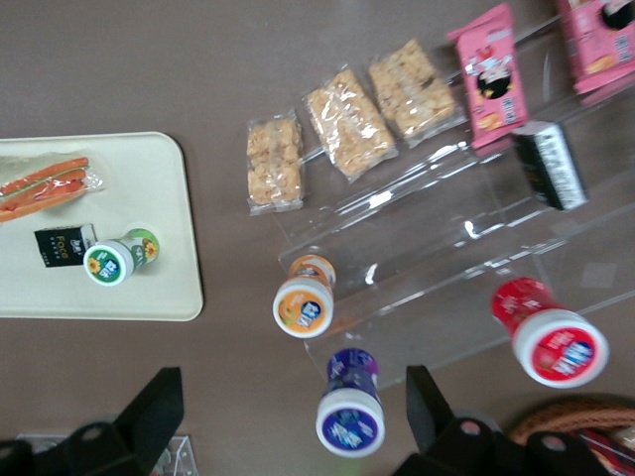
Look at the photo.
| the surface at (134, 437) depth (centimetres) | 10.5 |
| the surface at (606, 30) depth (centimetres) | 34.7 |
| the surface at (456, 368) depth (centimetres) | 53.6 |
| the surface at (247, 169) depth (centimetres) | 48.9 |
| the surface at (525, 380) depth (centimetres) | 53.0 |
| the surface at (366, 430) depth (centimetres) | 30.4 |
